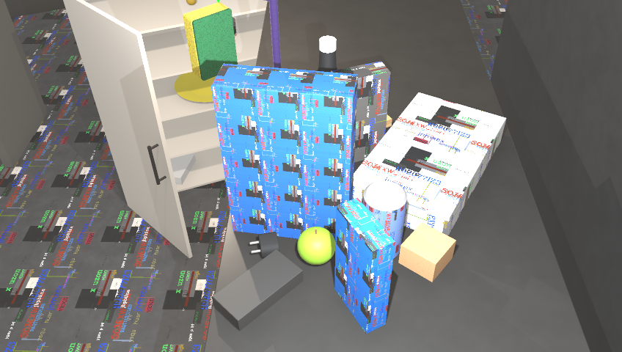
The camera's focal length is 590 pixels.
measured distance the sponge at pixel column 210, row 39 to the box at pixel column 257, row 289 = 40.6 cm
more distant: point column 175, row 76 or the box at pixel column 257, row 289 = point column 175, row 76
point column 460, row 117 camera depth = 113.0 cm
point column 394, row 111 distance from point column 249, row 156 = 47.3 cm
which farther point column 201, row 204 or the sponge at pixel column 210, row 39 = point column 201, row 204
camera proximity point column 394, row 111 vs point column 313, row 240 = point column 313, row 240
point column 228, row 206 depth value = 231.0 cm
